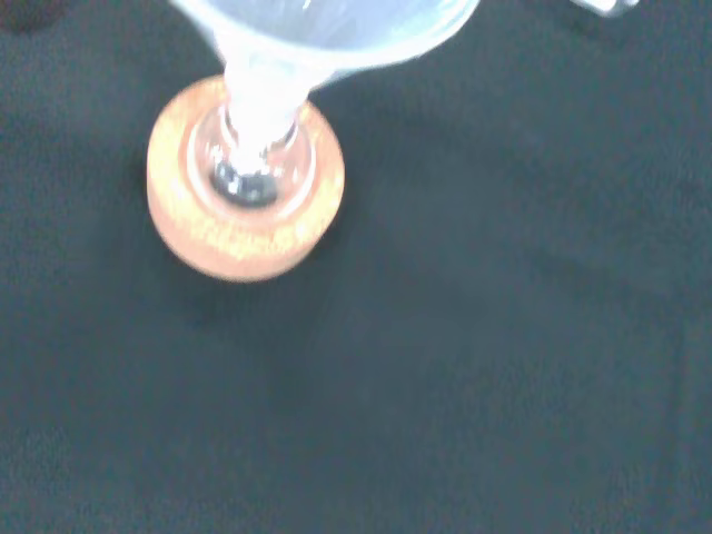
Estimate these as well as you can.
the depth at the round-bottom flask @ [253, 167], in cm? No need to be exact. 26
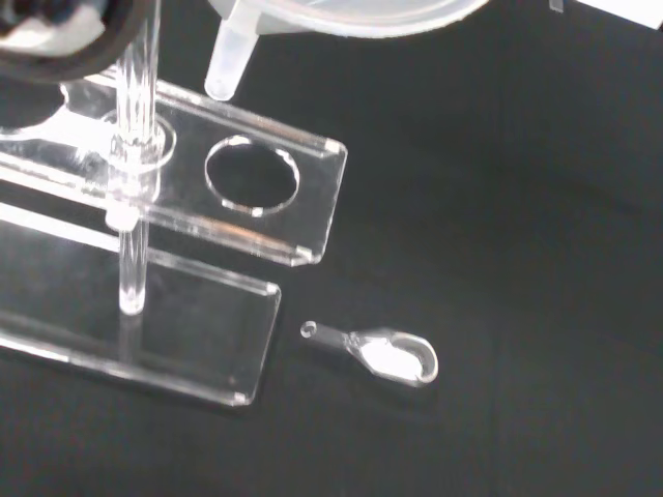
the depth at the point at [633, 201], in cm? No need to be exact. 66
